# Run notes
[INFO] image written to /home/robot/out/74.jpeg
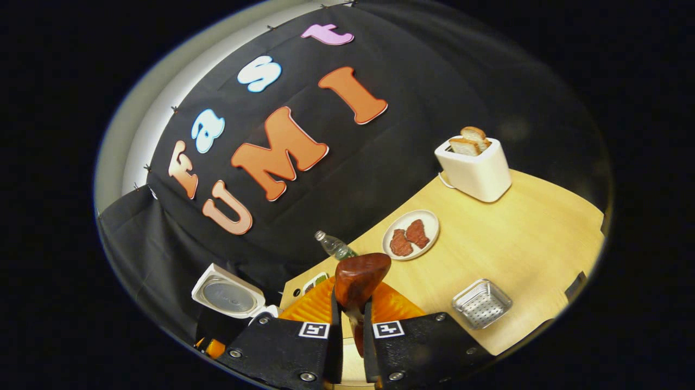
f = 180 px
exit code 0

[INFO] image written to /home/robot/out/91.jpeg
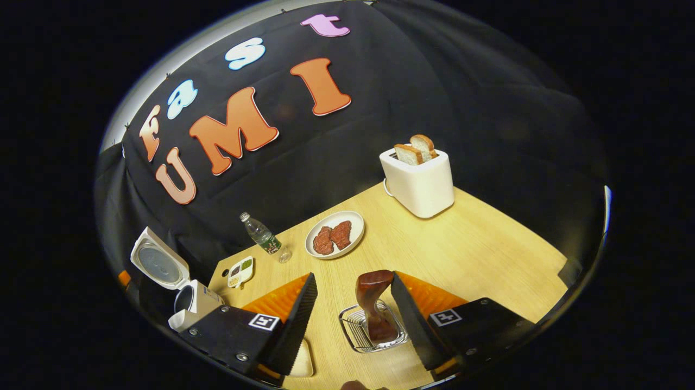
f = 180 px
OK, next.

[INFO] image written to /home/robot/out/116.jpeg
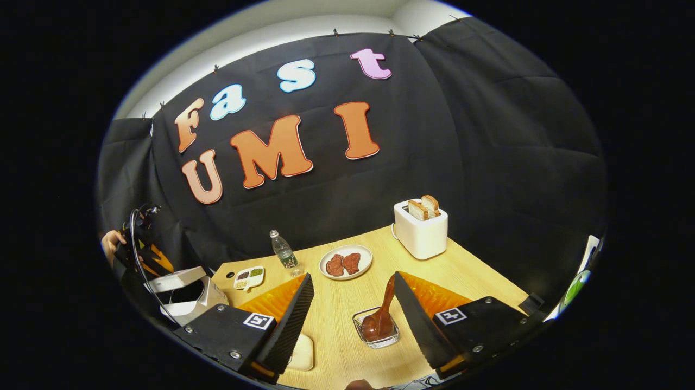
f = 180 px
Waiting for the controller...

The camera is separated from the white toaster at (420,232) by 47.1 centimeters.
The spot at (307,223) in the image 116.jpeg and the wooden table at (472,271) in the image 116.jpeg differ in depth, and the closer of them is the wooden table at (472,271) in the image 116.jpeg.
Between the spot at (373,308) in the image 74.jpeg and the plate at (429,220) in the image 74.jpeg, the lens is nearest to the spot at (373,308) in the image 74.jpeg.
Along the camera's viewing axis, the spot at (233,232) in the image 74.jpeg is 78.6 centimeters out.
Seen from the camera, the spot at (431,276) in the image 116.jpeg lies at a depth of 41.9 centimeters.
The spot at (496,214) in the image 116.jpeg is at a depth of 64.2 centimeters.
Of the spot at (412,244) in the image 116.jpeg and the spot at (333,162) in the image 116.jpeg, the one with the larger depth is the spot at (333,162) in the image 116.jpeg.
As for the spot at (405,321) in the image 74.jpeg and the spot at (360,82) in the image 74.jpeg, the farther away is the spot at (360,82) in the image 74.jpeg.
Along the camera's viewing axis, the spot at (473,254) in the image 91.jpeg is 25.7 centimeters out.
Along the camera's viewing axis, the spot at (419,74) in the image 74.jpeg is 54.7 centimeters out.
